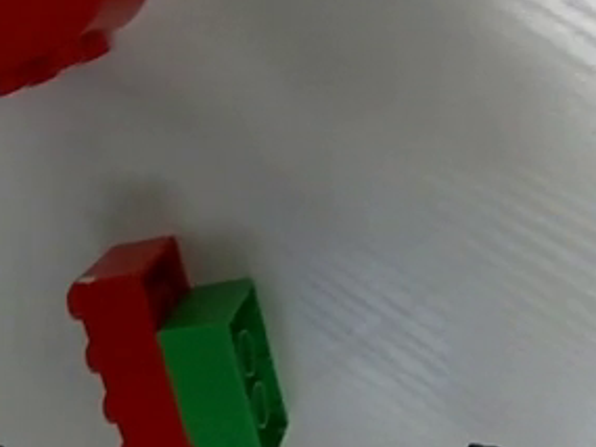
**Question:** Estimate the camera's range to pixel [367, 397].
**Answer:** About 0.234m.

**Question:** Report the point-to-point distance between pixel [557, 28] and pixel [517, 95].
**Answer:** I get 0.017m.

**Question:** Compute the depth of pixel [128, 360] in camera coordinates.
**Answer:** The depth is 0.208m.

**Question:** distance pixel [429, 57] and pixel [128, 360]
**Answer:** They're about 0.105m apart.

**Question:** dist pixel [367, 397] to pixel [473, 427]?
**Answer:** roughly 0.031m

